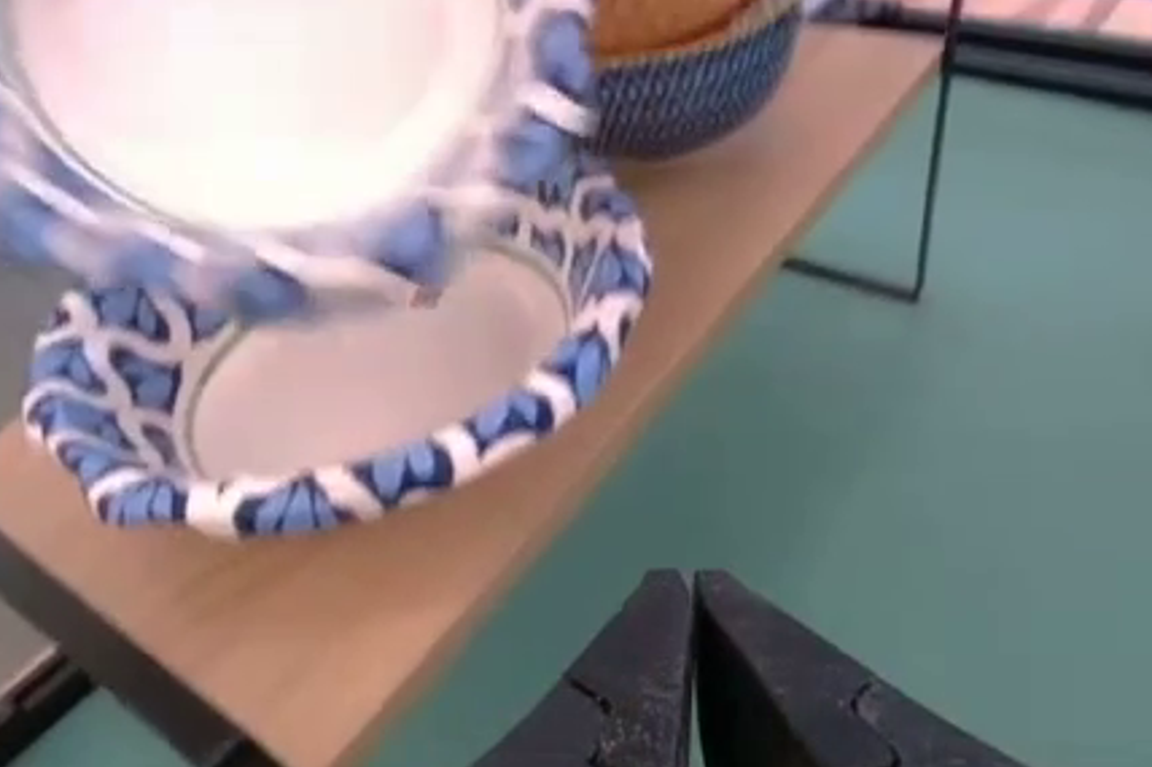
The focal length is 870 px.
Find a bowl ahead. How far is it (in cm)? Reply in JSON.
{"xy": [189, 448], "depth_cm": 27.5}
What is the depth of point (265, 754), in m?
0.199
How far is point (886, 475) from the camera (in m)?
0.433
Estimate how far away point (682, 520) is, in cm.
43.6
